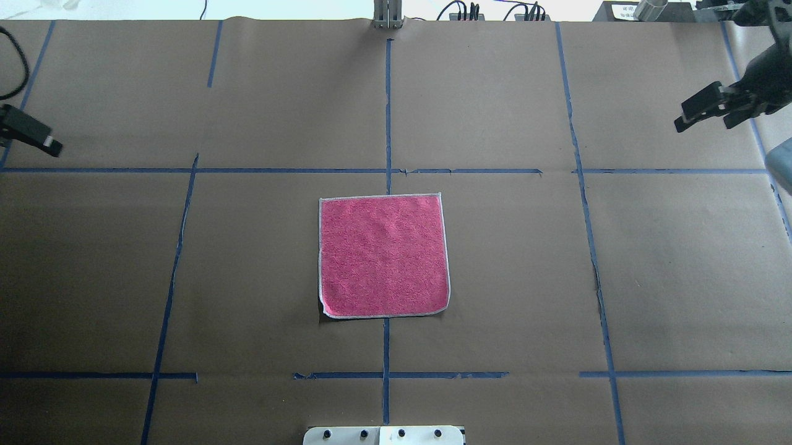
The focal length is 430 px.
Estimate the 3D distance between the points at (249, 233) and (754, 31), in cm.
125.7
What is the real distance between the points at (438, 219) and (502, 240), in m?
0.133
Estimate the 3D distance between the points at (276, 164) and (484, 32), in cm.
58.2
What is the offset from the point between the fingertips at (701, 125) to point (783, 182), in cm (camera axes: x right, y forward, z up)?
-2.6, -17.3, -10.6
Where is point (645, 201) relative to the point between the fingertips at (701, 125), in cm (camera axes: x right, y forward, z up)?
2.1, 19.4, -11.1
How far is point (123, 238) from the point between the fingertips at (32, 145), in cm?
24.4
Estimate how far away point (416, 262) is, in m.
0.824
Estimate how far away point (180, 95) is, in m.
0.960
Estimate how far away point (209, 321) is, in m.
0.787
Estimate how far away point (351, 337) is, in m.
0.780
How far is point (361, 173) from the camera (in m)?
0.893
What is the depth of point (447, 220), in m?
0.858
